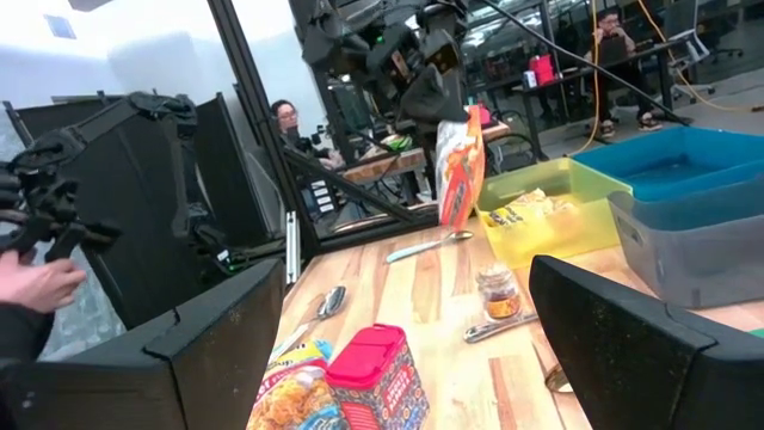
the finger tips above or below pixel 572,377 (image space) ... above
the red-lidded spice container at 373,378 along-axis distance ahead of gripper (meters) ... 0.12
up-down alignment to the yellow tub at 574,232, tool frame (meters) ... down: 0.14
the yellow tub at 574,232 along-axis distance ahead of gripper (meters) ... 0.35
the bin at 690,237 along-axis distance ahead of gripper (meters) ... 0.21
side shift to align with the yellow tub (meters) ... right: 0.23
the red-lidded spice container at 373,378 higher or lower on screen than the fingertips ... lower
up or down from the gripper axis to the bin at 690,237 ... down
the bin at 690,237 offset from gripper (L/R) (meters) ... right: 0.26
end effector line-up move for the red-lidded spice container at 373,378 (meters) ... left: 0.02; down: 0.15
